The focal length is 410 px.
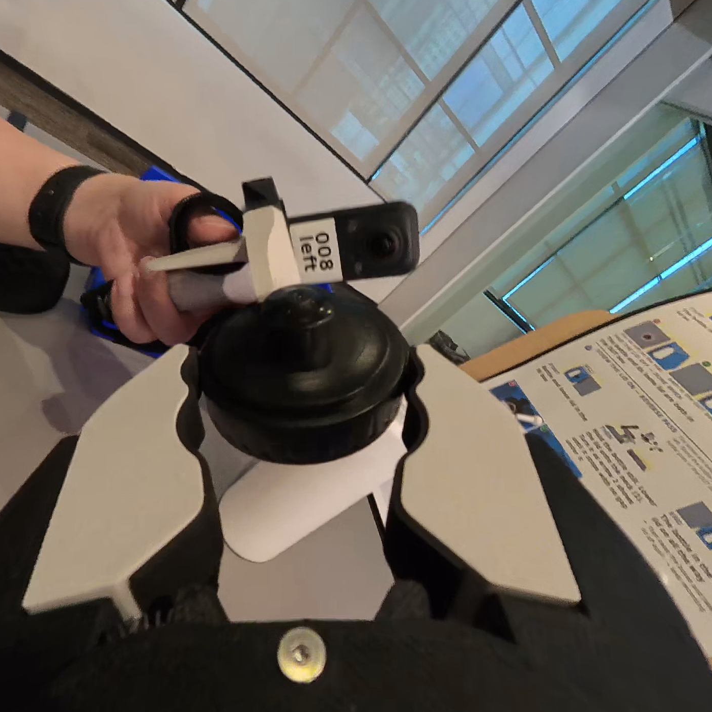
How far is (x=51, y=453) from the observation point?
0.077m

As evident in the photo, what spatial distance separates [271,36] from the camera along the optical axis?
7.776ft

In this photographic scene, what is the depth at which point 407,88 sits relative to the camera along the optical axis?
2.843 m

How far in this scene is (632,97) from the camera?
3.062 meters

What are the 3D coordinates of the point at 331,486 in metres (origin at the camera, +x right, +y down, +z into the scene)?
(-0.021, 0.093, 0.282)

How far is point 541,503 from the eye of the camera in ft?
0.257

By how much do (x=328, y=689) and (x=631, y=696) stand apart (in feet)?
0.122

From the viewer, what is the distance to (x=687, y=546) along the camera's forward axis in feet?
1.193

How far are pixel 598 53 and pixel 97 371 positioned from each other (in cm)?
389.0

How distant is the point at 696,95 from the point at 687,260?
2.736m

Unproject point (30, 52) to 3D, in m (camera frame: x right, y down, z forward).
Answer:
(-1.705, -1.565, 1.978)

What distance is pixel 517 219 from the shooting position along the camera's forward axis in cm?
330.8

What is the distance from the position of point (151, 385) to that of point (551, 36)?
3.761 metres

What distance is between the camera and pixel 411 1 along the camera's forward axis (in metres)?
2.523

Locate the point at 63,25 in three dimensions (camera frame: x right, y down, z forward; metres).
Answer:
(-1.504, -1.667, 1.961)

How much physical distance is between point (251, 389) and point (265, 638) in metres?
0.069

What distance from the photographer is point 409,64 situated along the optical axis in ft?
9.036

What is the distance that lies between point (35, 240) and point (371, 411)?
0.302 metres
